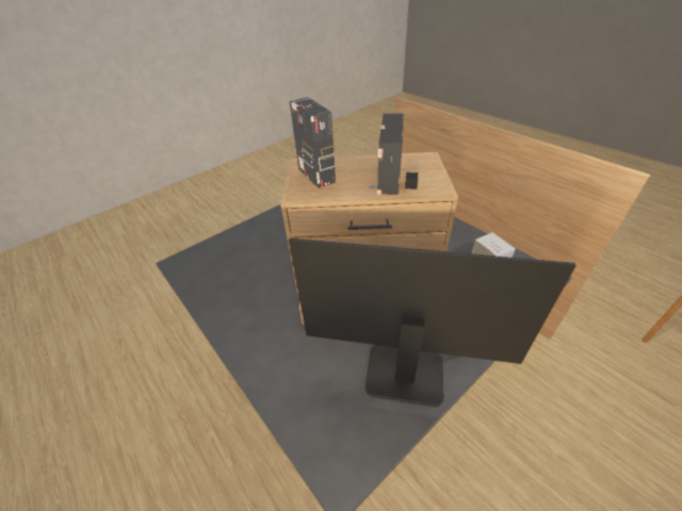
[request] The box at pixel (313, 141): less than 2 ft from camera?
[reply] No.
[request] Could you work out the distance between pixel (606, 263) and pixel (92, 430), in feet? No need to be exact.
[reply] About 10 ft.
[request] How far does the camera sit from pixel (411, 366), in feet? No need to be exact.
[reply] About 3 ft.
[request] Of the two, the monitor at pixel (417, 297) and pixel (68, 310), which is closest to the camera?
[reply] The monitor at pixel (417, 297).
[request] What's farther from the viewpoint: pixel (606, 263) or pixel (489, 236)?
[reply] Pixel (606, 263).
